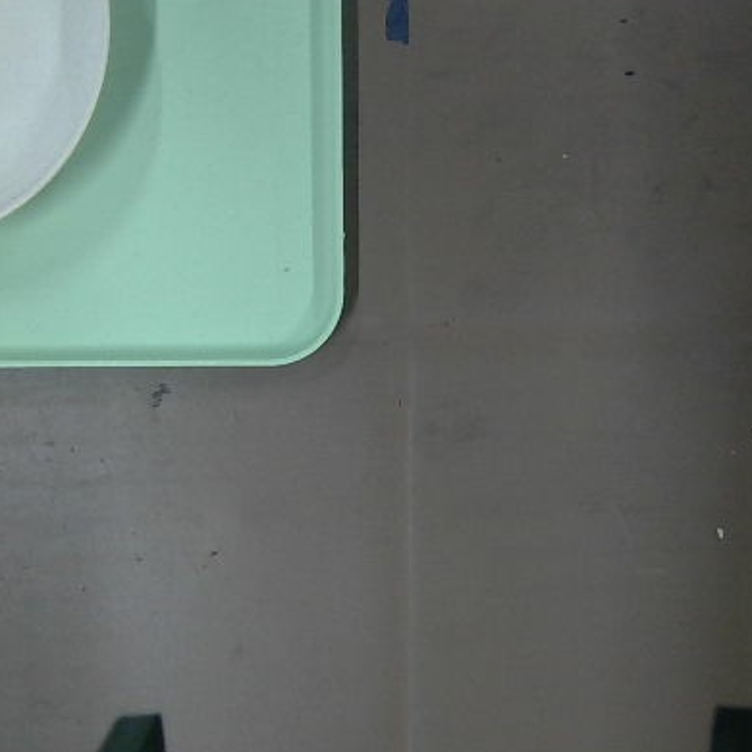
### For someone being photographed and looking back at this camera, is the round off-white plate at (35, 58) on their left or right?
Right

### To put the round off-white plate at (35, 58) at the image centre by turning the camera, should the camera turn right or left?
Left

